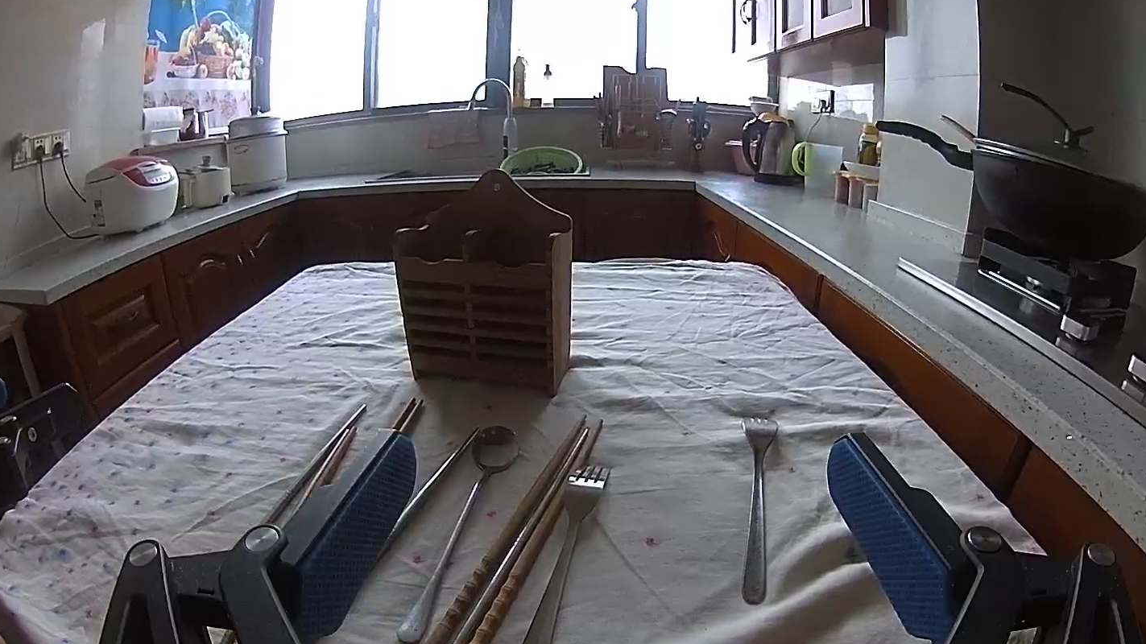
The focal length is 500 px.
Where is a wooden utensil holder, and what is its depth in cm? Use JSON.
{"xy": [485, 273], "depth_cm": 39.4}
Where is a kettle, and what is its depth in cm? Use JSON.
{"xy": [767, 135], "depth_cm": 161.5}
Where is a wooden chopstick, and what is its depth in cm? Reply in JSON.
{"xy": [444, 629], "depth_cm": 18.9}
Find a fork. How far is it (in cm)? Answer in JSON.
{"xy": [583, 488], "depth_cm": 29.5}
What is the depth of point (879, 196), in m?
1.047
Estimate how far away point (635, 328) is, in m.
0.559
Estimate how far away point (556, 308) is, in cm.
41.2
